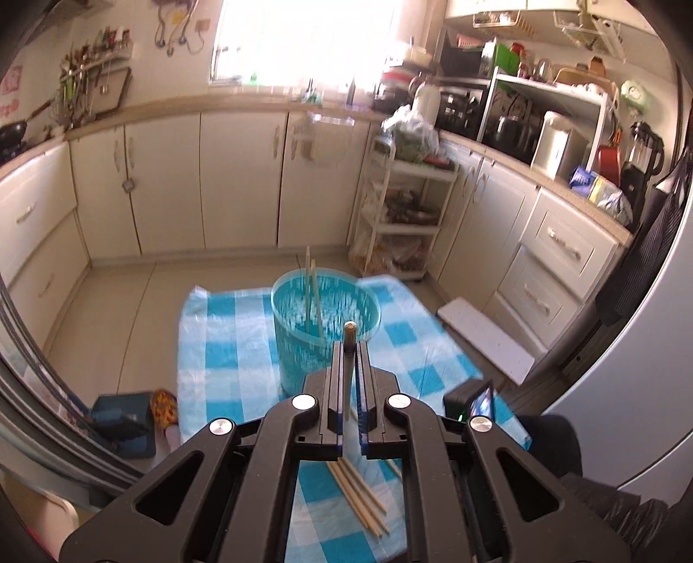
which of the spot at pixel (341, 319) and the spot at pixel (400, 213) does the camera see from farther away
the spot at pixel (400, 213)
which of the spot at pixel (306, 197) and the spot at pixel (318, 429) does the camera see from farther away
the spot at pixel (306, 197)
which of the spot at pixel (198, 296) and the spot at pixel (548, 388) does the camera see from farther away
the spot at pixel (548, 388)
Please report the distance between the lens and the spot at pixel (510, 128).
90.7 cm
